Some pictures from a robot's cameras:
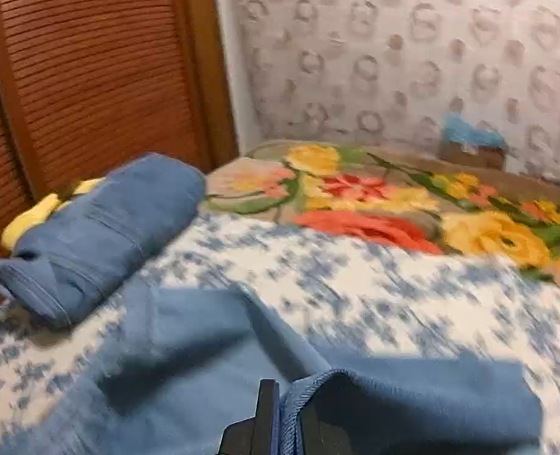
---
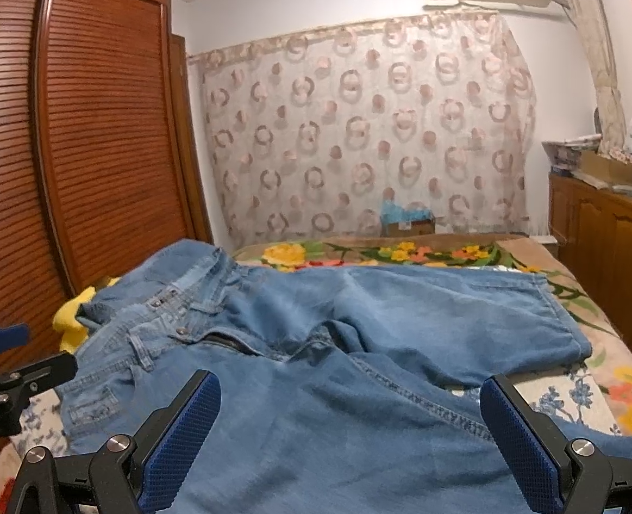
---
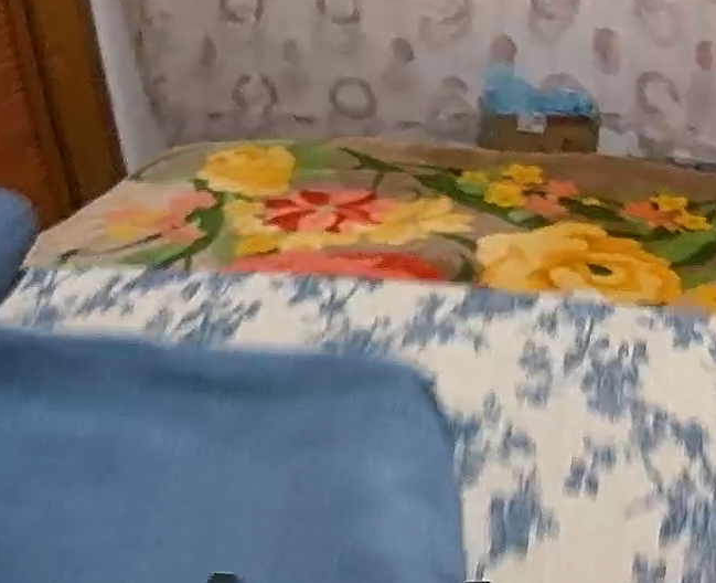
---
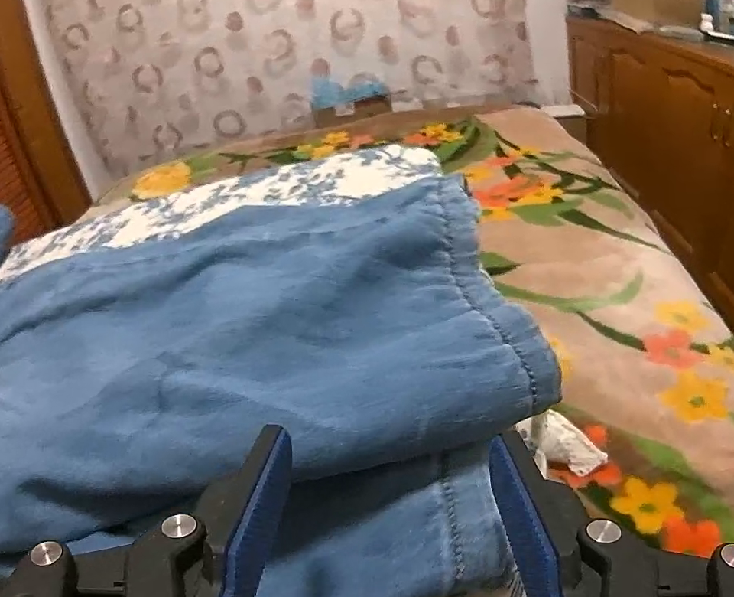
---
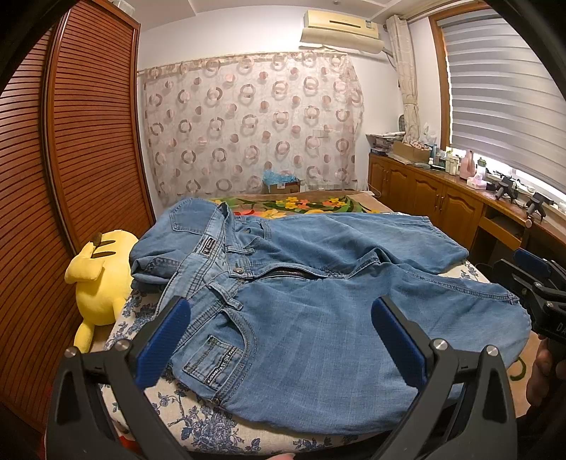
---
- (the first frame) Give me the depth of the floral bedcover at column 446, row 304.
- 0.314 m
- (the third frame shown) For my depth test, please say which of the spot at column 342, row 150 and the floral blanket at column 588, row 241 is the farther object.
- The spot at column 342, row 150
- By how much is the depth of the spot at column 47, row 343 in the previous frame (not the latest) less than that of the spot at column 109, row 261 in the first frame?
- 0.128 m
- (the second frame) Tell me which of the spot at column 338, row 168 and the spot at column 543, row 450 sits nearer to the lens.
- The spot at column 543, row 450
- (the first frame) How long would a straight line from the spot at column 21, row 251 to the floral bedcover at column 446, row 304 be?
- 0.460 m
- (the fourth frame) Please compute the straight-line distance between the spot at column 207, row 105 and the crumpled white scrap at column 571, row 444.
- 2.111 m
